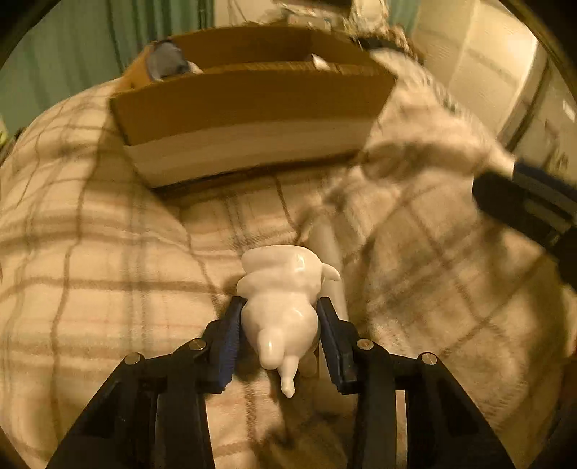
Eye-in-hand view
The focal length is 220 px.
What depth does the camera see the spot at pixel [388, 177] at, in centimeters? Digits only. 17.6
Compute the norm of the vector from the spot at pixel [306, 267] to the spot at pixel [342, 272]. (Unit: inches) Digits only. 1.7
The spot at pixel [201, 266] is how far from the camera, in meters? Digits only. 0.143
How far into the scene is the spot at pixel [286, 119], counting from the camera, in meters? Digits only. 0.141
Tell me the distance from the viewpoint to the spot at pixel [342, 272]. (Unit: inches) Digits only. 5.6
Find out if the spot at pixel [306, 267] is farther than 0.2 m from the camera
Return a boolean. false
